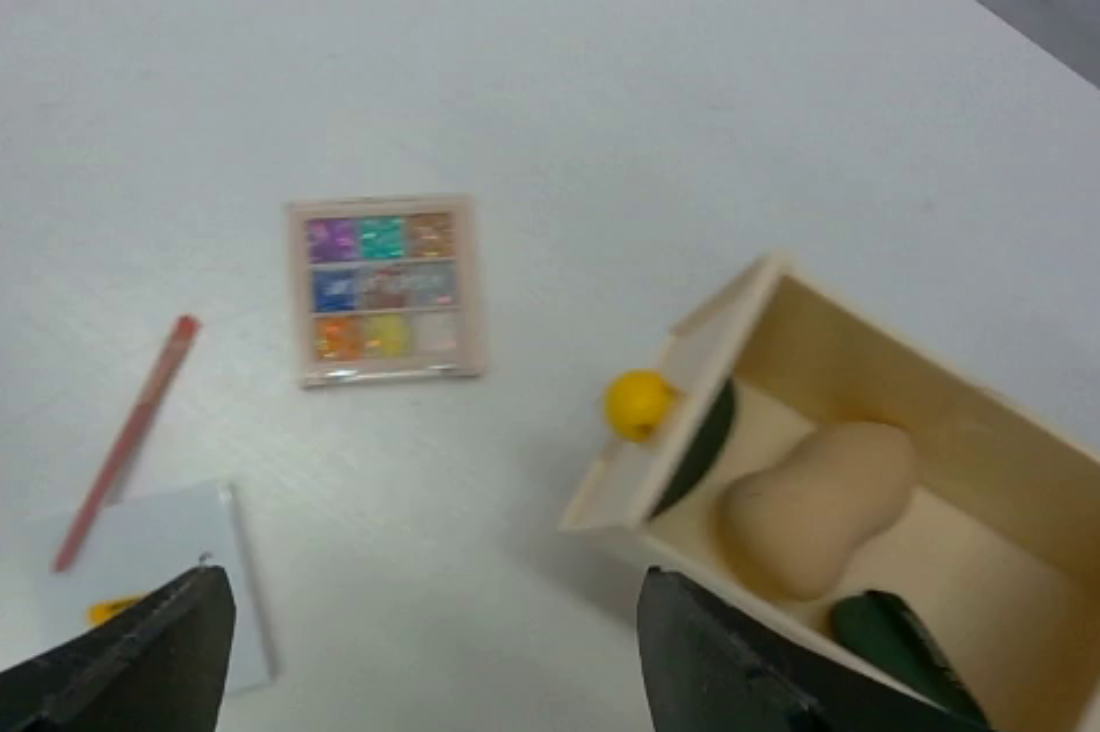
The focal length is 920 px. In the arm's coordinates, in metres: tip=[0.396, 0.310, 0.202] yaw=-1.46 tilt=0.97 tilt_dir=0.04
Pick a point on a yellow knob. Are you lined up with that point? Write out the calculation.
Yellow knob: pixel (640, 397)
Spot straight below the gripper: (387, 572)
Error right in the picture: about 0.059 m
Error up in the picture: about 0.045 m
Picture right, in the arm's axes = (cos(yaw), sin(yaw)) = (cos(-1.46), sin(-1.46)) = (0.111, -0.994)
Picture up, in the arm's axes = (-sin(yaw), cos(yaw)) = (0.994, 0.111)
Move = error right * picture right + error up * picture up = 0.059 * (0.111, -0.994) + 0.045 * (0.994, 0.111) = (0.051, -0.054) m
New position = tip + move = (0.396, 0.310) + (0.051, -0.054) = (0.447, 0.256) m
Distance to move = sqrt(0.051^2 + (-0.054)^2) = 0.074 m
Lined up (within 0.02 m)? 0.074 >= 0.02, so no
